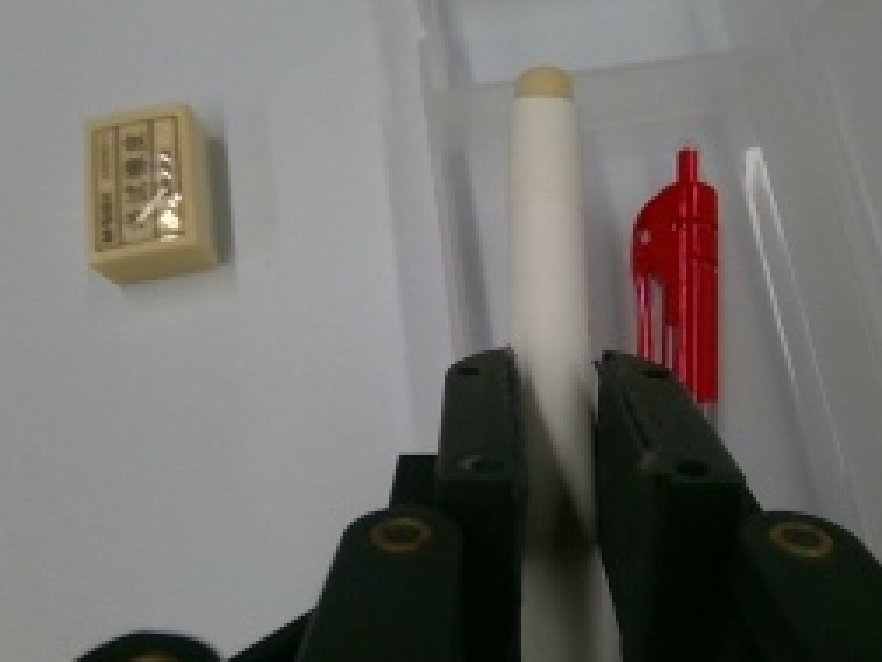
Q: Estimate the physical length of the small cream eraser at (152, 236) from the picture.
A: That's around 3.5 cm.
